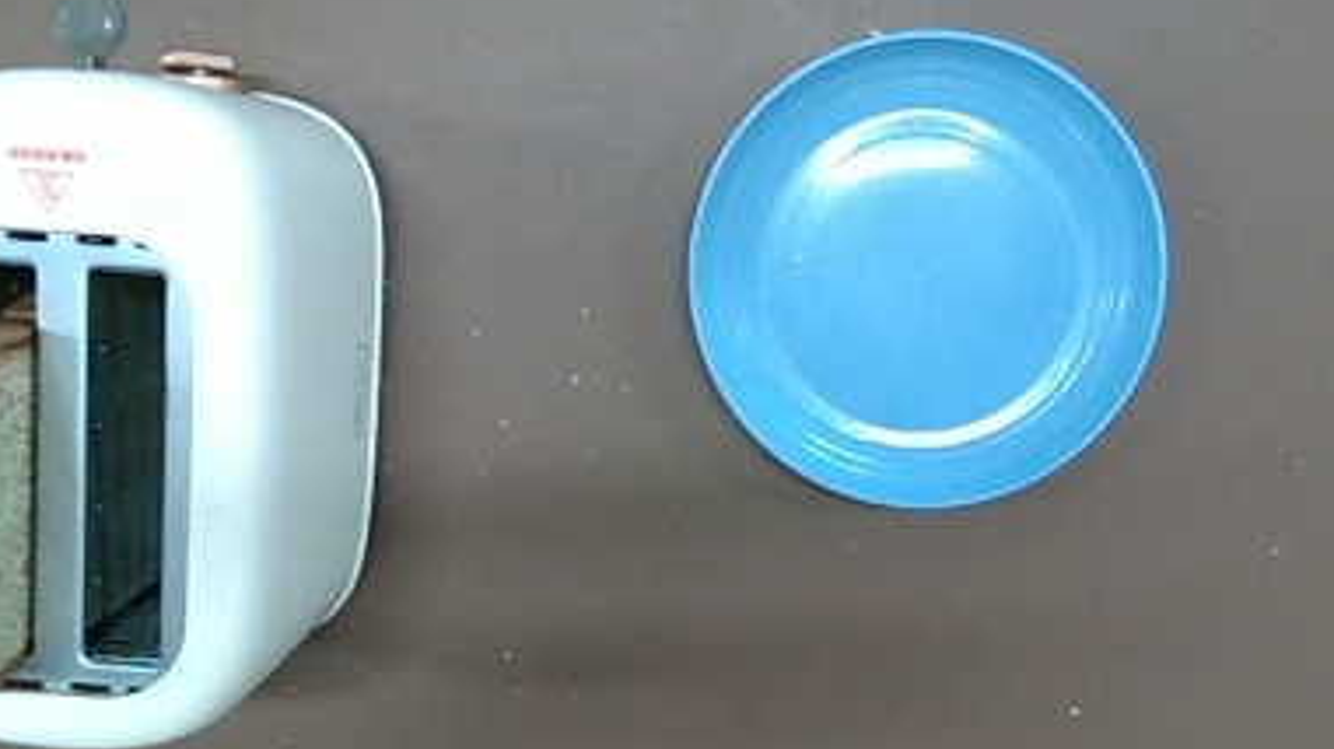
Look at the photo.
the blue plate breadth = 19.7 centimeters
deeper object, the toaster vs the blue plate = the blue plate
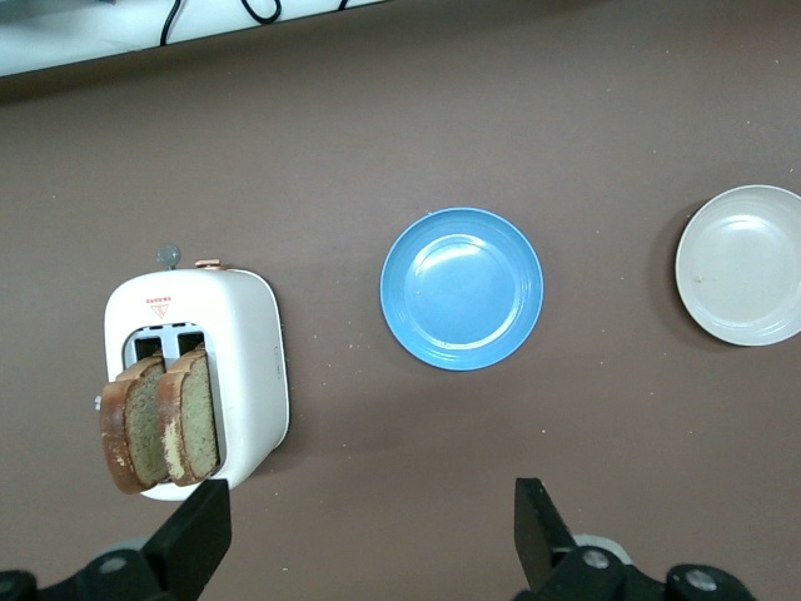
deeper object, the bread slice located at column 129, row 407 vs the blue plate = the blue plate
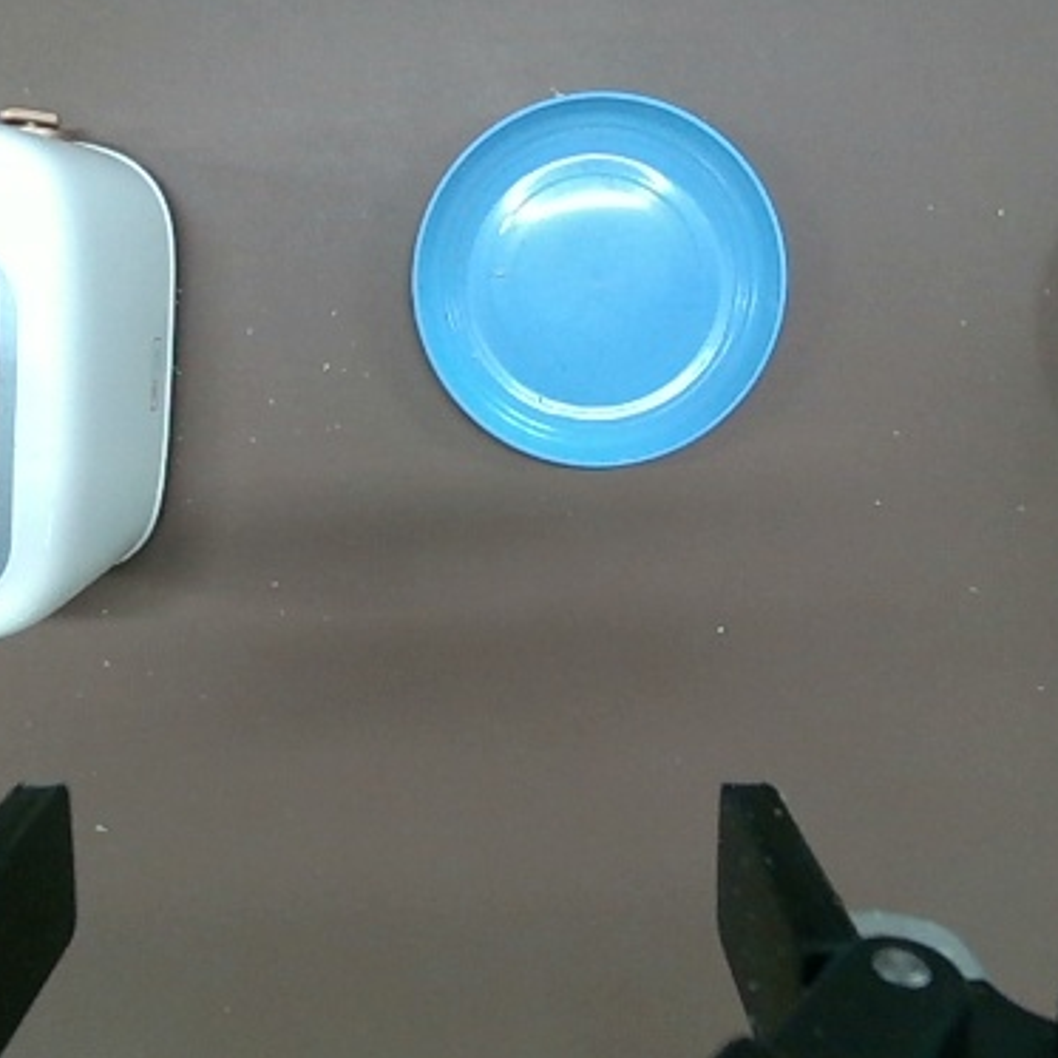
deeper object, the blue plate vs the toaster = the blue plate
